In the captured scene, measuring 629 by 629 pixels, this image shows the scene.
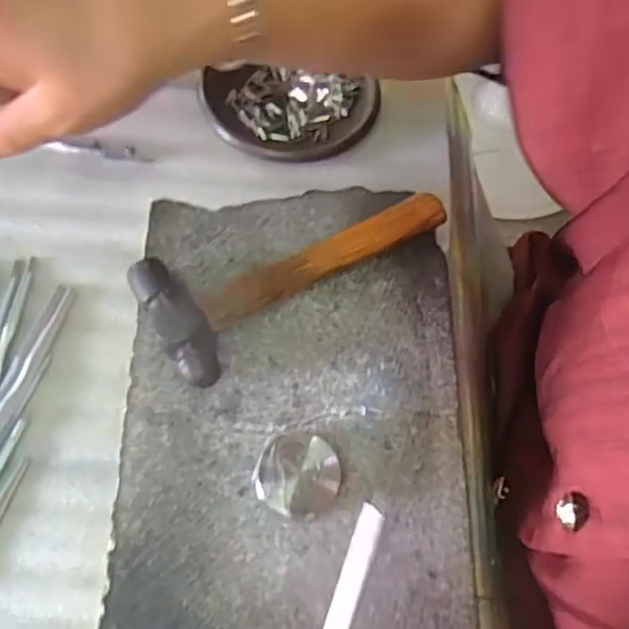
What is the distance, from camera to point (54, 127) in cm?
28.8

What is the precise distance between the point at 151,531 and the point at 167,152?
0.238m

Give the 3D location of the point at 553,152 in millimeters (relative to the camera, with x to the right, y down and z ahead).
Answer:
(126, -85, 344)

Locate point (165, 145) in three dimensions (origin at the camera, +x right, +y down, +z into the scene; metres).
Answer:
(-0.093, -0.106, 0.410)

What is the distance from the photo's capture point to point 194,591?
26.0cm

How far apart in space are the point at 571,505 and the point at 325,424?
106 mm

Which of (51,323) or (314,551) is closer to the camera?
(314,551)

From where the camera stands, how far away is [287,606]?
10.27 inches

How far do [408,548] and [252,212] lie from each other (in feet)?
0.578

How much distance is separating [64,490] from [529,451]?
235mm

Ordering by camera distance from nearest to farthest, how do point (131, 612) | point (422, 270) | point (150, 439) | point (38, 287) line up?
point (131, 612), point (150, 439), point (422, 270), point (38, 287)

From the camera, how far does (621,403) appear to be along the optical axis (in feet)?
0.768

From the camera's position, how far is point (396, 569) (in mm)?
269

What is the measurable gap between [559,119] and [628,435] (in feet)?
0.567

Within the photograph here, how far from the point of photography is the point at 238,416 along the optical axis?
0.953ft

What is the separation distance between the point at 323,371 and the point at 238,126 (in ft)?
0.612

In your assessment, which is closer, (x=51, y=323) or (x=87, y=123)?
(x=87, y=123)

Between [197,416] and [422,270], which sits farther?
[422,270]

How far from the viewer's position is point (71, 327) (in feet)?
1.178

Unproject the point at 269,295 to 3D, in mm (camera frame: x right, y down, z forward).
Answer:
(-21, -9, 302)

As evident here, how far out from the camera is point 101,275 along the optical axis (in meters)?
0.373

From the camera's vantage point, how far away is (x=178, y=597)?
10.19 inches

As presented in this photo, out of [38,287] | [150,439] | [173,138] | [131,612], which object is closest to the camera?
[131,612]
